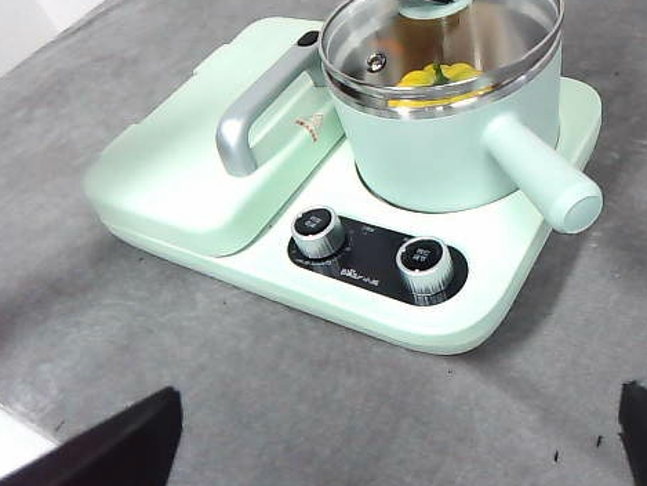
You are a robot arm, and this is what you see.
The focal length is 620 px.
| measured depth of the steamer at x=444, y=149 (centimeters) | 38.0 |
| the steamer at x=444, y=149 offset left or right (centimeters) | right: 2.7 |
